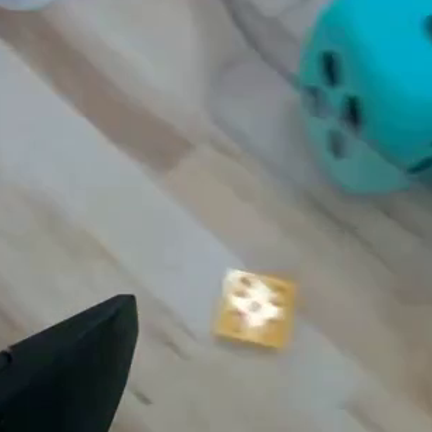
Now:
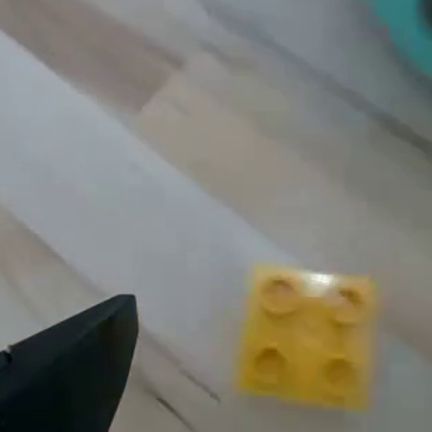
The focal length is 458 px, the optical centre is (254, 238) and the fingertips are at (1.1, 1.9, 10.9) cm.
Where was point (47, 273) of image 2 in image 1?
[100, 264]
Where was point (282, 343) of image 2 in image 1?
[243, 310]
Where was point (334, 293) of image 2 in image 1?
[272, 287]
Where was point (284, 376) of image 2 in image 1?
[243, 327]
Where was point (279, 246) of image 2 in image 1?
[241, 261]
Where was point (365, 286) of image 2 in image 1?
[290, 285]
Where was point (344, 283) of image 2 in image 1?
[278, 282]
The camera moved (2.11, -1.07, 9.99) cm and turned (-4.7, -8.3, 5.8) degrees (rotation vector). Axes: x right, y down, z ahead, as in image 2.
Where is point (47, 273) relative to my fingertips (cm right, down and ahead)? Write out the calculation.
Same point in image 1: (100, 264)
Lens distortion: small
With the camera's turn undone = (100, 264) rotated by (4.7, 8.3, -5.8) degrees = (172, 238)
Disparity in x = 172 − 47 = 125 px
Pixels from centre = 172 − 254 = -82 px
Depth = (focal length × move right − pixels from centre × move ahead) ÷ disparity = (458 × 2.11 − (-82) × 9.99) ÷ 125 = (966.38 − (-819.18)) ÷ 125 = 1785.56 ÷ 125 = 14.3 cm
Right of the camera = (x − centre x) × depth ÷ focal length = (47 − 254) × 14.3 ÷ 458 = -6.5 cm
Down from the camera = (y − centre y) × depth ÷ focal length = (273 − 238) × 14.3 ÷ 458 = 1.1 cm
From the fingertips = (right, down, depth) − fingertips = (-6.5, 1.1, 14.3) − (1.1, 1.9, 10.9) = (-7.6, -0.8, 3.4) cm
Between the fingers? no
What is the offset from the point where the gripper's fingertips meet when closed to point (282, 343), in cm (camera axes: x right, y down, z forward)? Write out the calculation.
Same point in image 1: (243, 310)
Lens distortion: small
With the camera's turn undone = (243, 310) rotated by (4.7, 8.3, -5.8) degrees = (315, 270)
Disparity in y = 270 − 343 = -73 px
Pixels from centre = 270 − 238 = 32 px
Depth = (focal length × move down − pixels from centre × move ahead) ÷ disparity = (458 × (-1.07) − 32 × 9.99) ÷ (-73) = (-490.06 − 319.68) ÷ (-73) = -809.74 ÷ (-73) = 11.1 cm
Right of the camera = (x − centre x) × depth ÷ focal length = (282 − 254) × 11.1 ÷ 458 = 0.7 cm
Down from the camera = (y − centre y) × depth ÷ focal length = (343 − 238) × 11.1 ÷ 458 = 2.5 cm
From the fingertips = (right, down, depth) − fingertips = (0.7, 2.5, 11.1) − (1.1, 1.9, 10.9) = (-0.4, 0.6, 0.2) cm
Between the fingers? yes
